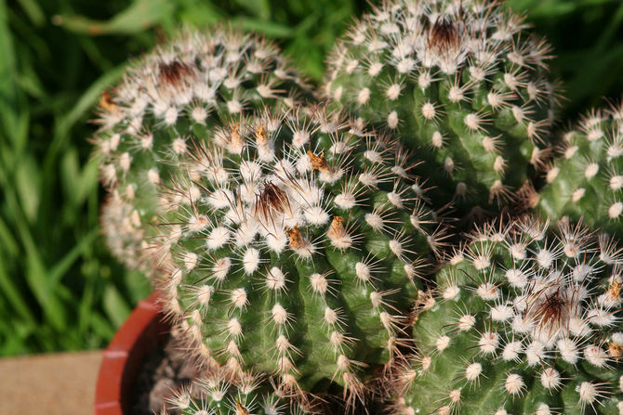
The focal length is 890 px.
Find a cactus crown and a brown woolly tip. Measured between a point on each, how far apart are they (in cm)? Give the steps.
Cactus crown: at (296, 248), depth ≈ 21.2 cm
Brown woolly tip: at (271, 201), depth ≈ 21.5 cm
Difference in the image plane ≈ 1.3 cm
Depth difference = 21.5 − 21.2 = 0.3 cm
Distance = √(difference in the image plane² + depth difference²) = √(1.3² + 0.3²) = 1.3 cm
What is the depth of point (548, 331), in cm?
20.7
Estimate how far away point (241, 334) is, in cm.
21.5
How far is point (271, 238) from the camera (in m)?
0.21
